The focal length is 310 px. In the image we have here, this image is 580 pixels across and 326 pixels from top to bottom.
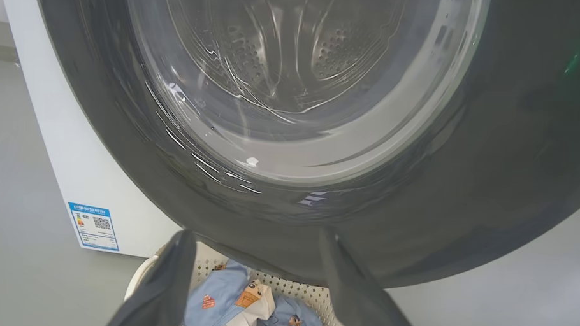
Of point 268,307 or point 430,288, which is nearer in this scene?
point 268,307

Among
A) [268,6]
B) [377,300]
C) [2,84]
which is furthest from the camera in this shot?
[2,84]

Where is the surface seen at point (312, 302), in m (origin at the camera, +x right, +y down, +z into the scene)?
(0.037, 0.224, 0.496)

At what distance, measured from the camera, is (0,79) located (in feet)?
3.132

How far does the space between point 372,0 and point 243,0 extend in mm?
139

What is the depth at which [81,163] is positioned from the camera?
1.363 feet

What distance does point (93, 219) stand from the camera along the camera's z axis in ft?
1.559

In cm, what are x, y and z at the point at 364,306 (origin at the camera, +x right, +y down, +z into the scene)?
(1.9, 3.7, 8.1)

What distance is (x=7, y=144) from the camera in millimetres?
716

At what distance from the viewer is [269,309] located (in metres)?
0.459

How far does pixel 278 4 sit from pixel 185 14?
10.3 cm

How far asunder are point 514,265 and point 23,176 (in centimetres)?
115.1

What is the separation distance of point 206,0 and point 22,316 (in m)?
0.516

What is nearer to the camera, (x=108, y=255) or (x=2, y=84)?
(x=108, y=255)

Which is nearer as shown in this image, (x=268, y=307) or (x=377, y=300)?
(x=377, y=300)

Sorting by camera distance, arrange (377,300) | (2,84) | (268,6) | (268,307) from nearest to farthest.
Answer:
(377,300), (268,6), (268,307), (2,84)

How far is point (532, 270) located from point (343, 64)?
0.751 meters

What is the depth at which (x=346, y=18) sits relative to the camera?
0.363 metres

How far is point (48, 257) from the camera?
507 millimetres

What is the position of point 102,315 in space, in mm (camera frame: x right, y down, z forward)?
(-289, 237, 453)

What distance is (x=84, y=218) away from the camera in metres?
0.475

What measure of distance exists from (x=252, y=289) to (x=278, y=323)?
69mm

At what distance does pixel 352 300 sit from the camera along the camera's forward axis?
84 mm
